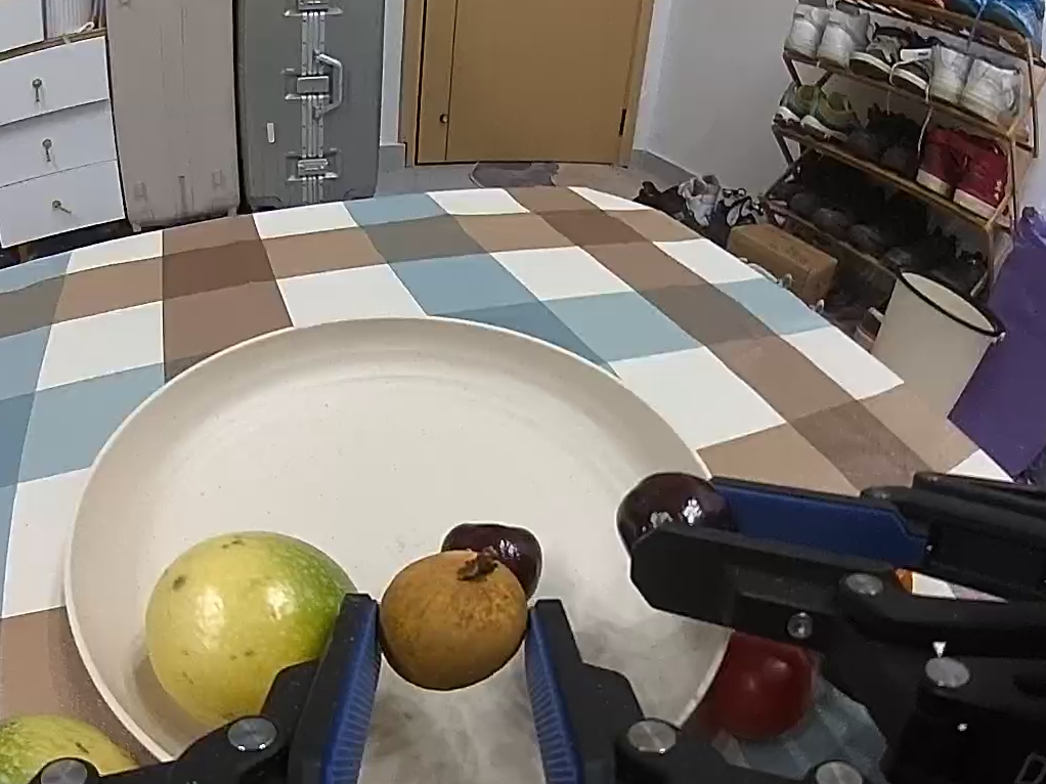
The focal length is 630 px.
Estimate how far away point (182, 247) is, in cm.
36.4
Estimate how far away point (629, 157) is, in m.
2.280
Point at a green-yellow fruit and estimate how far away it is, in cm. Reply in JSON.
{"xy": [240, 625], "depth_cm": 11.9}
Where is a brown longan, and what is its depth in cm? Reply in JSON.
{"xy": [454, 620], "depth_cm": 11.0}
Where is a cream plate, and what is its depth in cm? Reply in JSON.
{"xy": [367, 426], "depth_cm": 23.3}
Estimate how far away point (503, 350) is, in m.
0.248
